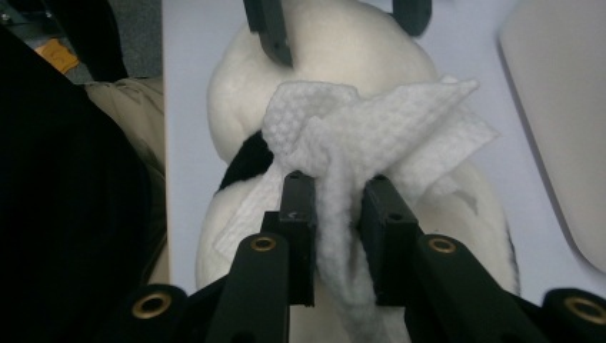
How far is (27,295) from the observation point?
0.237 m

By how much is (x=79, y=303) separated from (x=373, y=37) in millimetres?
300

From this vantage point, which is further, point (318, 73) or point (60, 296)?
point (60, 296)

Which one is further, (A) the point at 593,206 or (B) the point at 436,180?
(A) the point at 593,206

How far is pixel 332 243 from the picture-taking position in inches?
3.32

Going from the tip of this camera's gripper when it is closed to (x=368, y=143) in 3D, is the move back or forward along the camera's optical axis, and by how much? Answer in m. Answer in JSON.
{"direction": "back", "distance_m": 0.019}

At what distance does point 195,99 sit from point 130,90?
0.164m

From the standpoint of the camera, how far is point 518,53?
0.883ft

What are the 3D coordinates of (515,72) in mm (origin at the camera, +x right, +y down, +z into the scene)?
(188, -88, 273)

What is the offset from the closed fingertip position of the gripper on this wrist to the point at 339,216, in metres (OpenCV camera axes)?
(0.001, 0.006, -0.025)

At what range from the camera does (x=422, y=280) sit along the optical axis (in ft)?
0.207

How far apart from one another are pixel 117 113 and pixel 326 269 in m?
0.366

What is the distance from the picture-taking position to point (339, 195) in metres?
0.089

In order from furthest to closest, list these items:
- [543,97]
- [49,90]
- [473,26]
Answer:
[473,26] > [49,90] > [543,97]

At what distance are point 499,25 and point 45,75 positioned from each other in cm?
43.6

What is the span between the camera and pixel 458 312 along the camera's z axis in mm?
50

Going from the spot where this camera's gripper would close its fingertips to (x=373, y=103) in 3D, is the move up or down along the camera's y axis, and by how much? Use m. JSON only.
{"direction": "up", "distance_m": 0.027}

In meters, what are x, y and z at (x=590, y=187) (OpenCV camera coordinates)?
(0.196, 0.011, 0.210)

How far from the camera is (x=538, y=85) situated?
249 millimetres

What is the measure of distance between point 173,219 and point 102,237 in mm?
93

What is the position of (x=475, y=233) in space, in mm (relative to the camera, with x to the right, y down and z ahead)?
(60, 22, 107)

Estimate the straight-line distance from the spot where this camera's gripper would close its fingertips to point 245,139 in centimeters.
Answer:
5.8

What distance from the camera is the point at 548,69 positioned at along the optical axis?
0.783 ft

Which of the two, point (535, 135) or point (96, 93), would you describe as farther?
point (96, 93)

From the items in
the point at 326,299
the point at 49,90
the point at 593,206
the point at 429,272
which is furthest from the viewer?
the point at 49,90

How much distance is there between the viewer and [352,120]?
0.311ft

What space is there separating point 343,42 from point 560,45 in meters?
0.188
